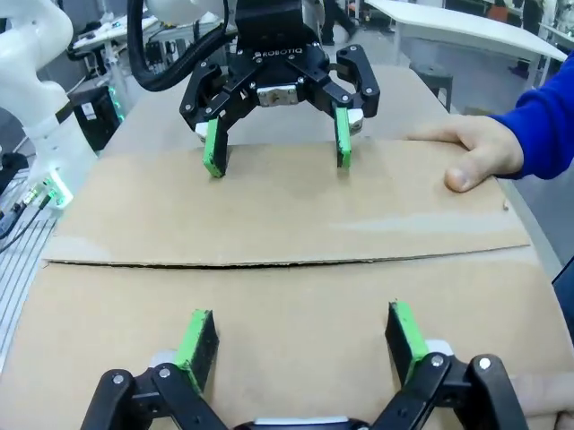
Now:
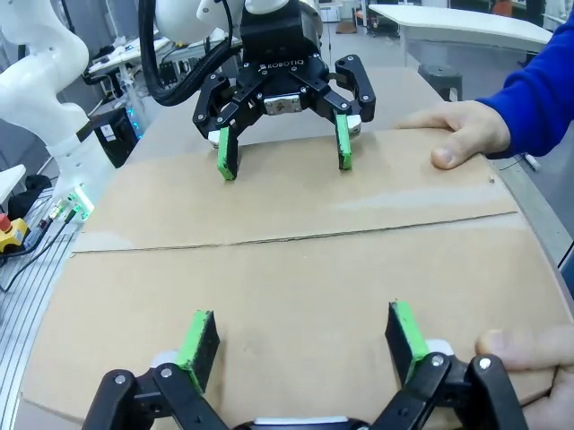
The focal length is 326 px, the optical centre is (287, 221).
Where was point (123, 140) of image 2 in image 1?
[103, 119]
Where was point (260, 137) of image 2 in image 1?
[250, 130]
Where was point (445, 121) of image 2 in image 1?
[457, 136]
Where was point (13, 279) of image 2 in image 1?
out of view
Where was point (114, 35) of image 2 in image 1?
[102, 10]
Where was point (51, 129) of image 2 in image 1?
[29, 109]
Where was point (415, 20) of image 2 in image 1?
[412, 17]
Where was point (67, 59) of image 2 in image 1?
[51, 33]
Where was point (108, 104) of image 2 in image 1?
[90, 81]
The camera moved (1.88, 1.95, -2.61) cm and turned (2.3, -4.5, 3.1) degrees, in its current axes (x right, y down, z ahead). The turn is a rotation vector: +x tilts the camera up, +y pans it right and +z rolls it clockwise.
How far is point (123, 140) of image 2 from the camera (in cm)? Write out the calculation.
Match in image 1: (103, 119)
Lens distortion: too large to triangulate
Depth by eye ≈ 176.5 cm
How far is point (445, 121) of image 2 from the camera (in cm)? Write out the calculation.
Match in image 1: (457, 136)
Lens distortion: too large to triangulate
Depth by eye ≈ 27.0 cm
